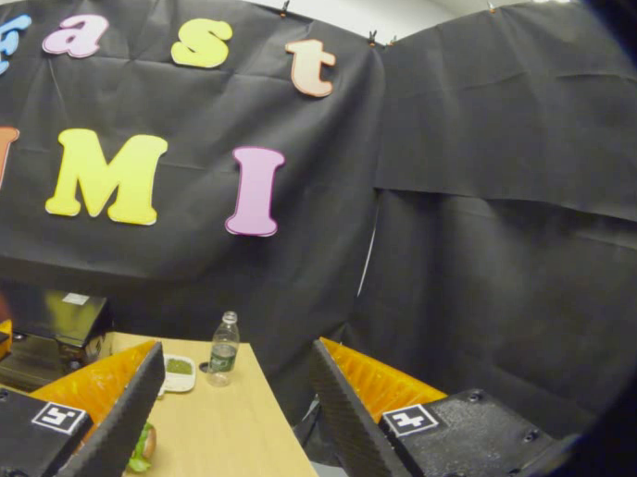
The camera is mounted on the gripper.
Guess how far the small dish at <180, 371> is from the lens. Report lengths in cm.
approx. 60.5 cm

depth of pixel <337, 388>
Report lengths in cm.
approx. 10.7 cm

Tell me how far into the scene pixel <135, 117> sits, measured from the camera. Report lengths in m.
approx. 0.682 m

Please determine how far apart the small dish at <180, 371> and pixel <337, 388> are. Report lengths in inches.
approx. 26.4 in

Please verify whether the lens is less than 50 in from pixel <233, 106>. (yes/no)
yes

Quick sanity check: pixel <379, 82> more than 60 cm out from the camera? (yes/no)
yes

